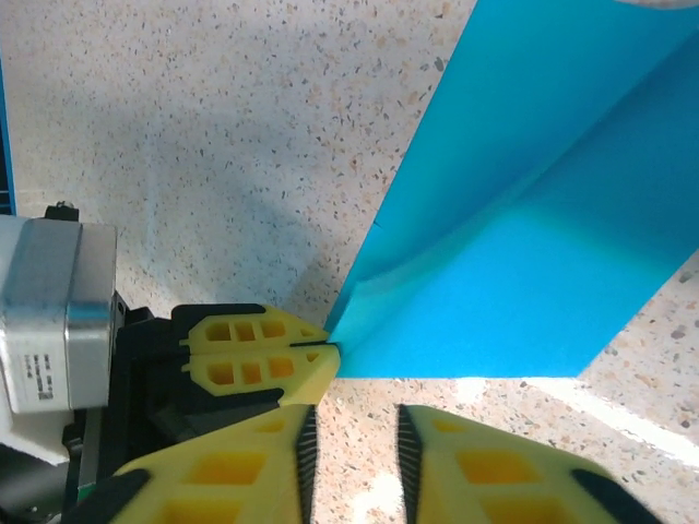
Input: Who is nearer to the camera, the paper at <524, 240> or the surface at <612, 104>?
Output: the surface at <612, 104>
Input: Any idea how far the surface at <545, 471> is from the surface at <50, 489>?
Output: 6.7 inches
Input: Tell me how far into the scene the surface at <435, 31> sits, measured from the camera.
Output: 6.0 inches
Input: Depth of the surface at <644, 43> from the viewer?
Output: 4.5 inches
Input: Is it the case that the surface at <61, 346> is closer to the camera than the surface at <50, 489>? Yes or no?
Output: yes
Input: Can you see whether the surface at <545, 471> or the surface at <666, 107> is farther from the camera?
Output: the surface at <666, 107>
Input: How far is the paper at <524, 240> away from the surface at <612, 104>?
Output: 1.9 inches
